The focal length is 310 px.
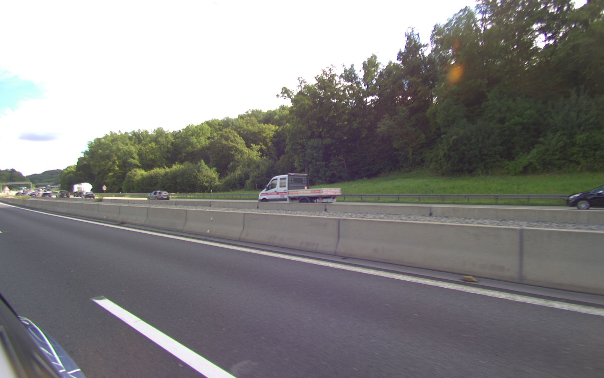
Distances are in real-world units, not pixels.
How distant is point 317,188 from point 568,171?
2962cm

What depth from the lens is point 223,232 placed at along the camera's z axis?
10.1 metres

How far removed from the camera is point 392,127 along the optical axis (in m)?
47.5

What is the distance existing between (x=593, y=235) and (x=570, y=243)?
286mm

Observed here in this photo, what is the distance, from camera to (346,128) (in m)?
52.8

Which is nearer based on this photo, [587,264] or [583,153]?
[587,264]

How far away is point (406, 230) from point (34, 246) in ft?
34.5

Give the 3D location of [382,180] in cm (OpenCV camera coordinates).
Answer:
(1281, -105, 4707)

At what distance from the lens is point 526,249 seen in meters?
5.00

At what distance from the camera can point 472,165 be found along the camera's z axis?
38574mm

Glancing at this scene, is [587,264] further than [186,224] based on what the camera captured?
No

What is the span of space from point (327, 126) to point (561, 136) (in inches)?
1284

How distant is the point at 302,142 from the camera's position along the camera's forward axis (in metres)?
54.1

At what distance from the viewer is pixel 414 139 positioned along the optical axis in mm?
47271

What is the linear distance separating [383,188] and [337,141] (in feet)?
70.4

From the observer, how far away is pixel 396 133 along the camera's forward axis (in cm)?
4590

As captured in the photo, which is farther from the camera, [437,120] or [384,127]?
[384,127]

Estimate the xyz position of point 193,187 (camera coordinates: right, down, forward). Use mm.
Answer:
(-23942, 19, 72178)

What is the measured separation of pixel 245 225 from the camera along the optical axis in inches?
375

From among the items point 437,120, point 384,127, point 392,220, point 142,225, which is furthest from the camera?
point 384,127

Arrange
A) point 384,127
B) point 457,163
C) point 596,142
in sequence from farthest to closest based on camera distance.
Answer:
point 384,127 > point 457,163 > point 596,142

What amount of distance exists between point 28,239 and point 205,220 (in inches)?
240

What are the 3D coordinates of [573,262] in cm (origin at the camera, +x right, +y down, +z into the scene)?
(405, 106, 461)
